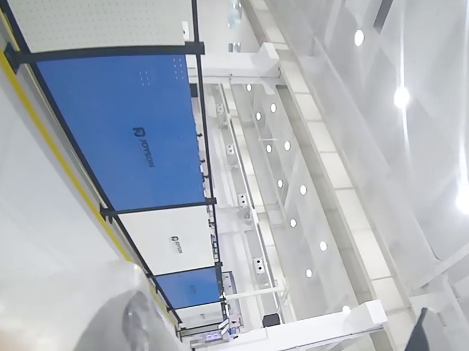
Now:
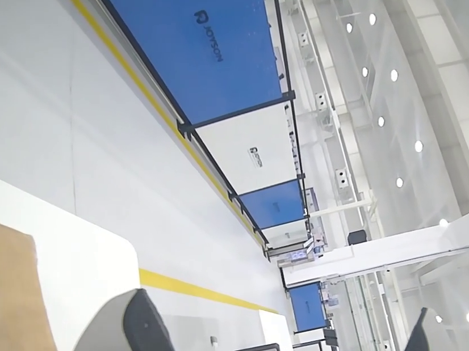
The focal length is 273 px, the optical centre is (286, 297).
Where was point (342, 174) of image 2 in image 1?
[259, 262]
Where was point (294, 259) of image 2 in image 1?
[209, 340]
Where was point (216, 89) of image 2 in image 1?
[146, 187]
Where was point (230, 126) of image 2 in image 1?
[156, 216]
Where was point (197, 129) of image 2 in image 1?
[119, 215]
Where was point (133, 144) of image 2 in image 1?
[53, 224]
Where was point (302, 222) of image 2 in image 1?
[218, 304]
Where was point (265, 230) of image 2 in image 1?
[179, 310]
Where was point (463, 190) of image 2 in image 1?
[358, 284]
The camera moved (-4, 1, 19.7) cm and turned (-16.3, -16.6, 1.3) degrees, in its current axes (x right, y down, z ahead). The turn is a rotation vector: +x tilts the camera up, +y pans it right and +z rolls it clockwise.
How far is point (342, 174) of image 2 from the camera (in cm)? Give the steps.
In image 1: (259, 262)
Lens distortion: small
Corrected for the turn = (259, 262) rotated by (16.3, 16.6, -1.3) degrees = (339, 176)
Disparity in x = 339 − 342 = -3 px, too small to triangulate
Depth ≈ 636.4 cm
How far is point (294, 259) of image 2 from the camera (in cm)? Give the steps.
In image 1: (209, 340)
Lens distortion: small
Corrected for the turn = (209, 340) rotated by (16.3, 16.6, -1.3) degrees = (291, 262)
Disparity in x = 291 − 294 = -3 px, too small to triangulate
Depth ≈ 615.4 cm
